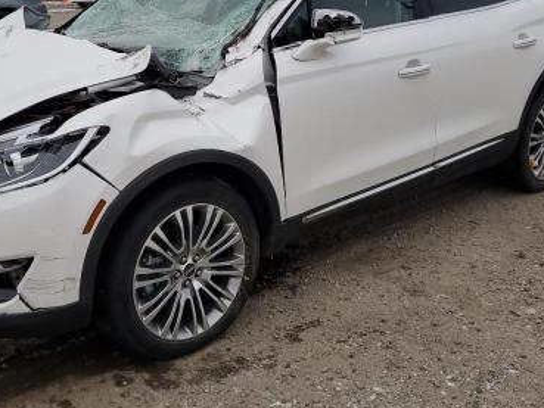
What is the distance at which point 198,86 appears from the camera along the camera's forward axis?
3.06 meters

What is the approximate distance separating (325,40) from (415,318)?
4.46 ft

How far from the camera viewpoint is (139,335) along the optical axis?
9.36ft

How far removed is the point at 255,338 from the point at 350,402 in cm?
59

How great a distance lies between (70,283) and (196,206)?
61cm

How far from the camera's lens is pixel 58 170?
8.24 ft

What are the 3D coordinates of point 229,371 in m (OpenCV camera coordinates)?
(-0.18, 0.69, 3.00)

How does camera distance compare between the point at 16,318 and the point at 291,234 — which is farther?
the point at 291,234

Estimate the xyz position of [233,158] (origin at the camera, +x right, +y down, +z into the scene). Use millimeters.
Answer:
(-161, -191, 2965)

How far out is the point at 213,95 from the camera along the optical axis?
3.02 metres

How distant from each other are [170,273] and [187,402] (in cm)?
51

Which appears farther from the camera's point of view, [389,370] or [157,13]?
[157,13]

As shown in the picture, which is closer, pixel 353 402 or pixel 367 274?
pixel 353 402

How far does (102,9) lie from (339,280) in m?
2.09

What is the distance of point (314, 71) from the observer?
3.29 meters

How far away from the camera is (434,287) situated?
12.3 feet

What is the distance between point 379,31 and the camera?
3.65m

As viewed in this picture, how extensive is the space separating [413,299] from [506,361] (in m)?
0.62

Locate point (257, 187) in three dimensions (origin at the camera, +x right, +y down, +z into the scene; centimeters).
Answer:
(-7, -7, 313)

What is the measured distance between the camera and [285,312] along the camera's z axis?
3.48 m

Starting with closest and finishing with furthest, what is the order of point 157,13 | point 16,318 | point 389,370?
1. point 16,318
2. point 389,370
3. point 157,13

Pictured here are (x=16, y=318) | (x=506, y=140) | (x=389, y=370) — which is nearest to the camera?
(x=16, y=318)

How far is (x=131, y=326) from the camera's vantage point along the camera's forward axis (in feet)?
9.22
